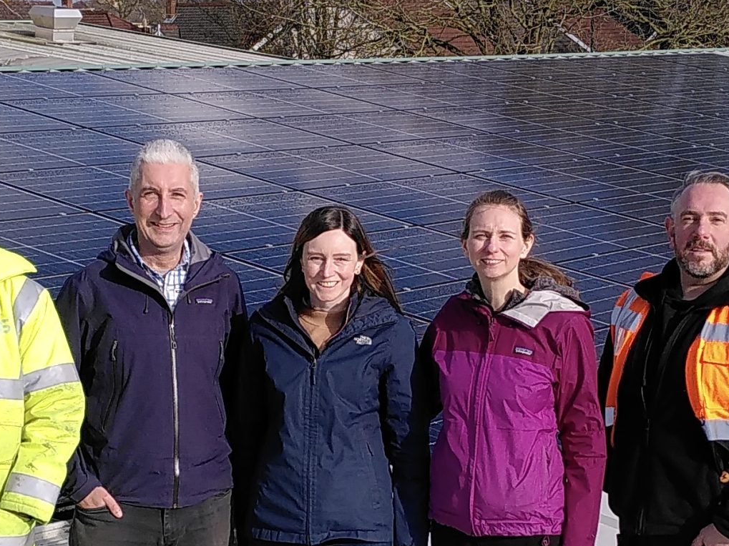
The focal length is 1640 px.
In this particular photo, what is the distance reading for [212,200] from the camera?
9.56m

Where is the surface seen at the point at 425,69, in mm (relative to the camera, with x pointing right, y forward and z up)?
(655, 18037, 2202)

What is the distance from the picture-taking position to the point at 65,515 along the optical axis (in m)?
7.13

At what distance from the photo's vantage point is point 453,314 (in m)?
4.68

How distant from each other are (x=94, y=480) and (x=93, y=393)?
25cm

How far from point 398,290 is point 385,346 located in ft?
11.9

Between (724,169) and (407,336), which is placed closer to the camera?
(407,336)

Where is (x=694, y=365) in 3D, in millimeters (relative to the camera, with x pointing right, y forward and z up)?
(885, 4424, -250)

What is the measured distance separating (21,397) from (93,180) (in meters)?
5.49

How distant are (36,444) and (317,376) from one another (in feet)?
2.61

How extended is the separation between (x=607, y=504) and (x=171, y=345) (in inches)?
98.2

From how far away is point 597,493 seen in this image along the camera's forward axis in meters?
4.55

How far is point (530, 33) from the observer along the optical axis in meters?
37.0

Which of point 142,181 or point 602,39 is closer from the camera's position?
point 142,181

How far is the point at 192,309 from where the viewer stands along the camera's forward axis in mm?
4604

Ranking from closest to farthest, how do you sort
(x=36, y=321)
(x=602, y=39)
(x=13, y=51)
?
(x=36, y=321)
(x=13, y=51)
(x=602, y=39)

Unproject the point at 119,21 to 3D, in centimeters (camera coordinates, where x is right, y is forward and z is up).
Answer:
(-889, 5993, 909)

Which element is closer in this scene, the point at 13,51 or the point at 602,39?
the point at 13,51

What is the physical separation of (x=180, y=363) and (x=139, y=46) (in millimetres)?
20011

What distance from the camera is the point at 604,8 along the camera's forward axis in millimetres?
37864

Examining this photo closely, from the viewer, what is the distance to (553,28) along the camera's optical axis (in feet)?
123

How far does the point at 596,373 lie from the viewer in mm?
4637

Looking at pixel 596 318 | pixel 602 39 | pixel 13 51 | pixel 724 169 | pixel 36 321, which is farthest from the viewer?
pixel 602 39
